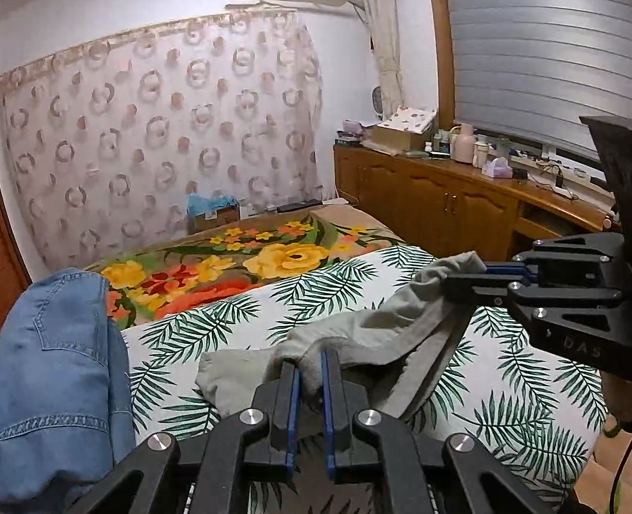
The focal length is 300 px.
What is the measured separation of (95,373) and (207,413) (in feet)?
0.38

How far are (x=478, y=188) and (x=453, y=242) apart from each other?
341mm

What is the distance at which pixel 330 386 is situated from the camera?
0.09m

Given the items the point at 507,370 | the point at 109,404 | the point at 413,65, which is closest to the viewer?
the point at 109,404

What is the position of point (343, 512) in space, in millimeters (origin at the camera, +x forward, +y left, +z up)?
(163, -22, -190)

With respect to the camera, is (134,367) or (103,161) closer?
(134,367)

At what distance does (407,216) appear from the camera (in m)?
1.73

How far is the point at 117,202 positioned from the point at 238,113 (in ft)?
3.14

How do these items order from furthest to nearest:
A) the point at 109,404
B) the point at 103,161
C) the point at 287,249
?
the point at 103,161, the point at 287,249, the point at 109,404

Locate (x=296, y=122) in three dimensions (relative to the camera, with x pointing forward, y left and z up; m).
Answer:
(1.936, 0.132, 0.934)

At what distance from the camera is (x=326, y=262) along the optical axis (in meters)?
1.04

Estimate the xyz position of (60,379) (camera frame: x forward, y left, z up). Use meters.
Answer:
(0.167, 0.215, -0.096)

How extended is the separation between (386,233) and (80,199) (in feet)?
5.91

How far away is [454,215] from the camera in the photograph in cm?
142.8

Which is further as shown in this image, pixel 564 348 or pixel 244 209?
pixel 244 209

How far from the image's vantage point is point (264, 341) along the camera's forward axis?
0.34 m

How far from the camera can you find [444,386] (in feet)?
0.88

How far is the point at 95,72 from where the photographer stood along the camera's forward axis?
1189 millimetres

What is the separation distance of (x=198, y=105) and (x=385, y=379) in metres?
1.96

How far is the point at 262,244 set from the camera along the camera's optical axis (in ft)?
3.90

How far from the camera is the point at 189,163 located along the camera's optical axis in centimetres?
173.9

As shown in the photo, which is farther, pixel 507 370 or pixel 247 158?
pixel 247 158

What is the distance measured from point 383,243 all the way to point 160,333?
3.078ft
